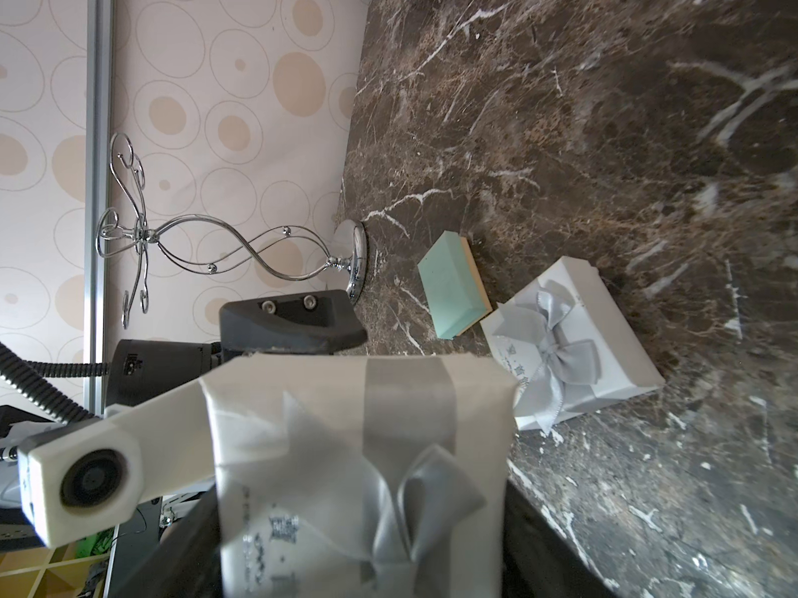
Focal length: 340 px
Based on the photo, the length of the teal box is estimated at 3.2 in.
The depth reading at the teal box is 11.7 in.
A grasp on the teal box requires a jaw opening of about 2.1 in.
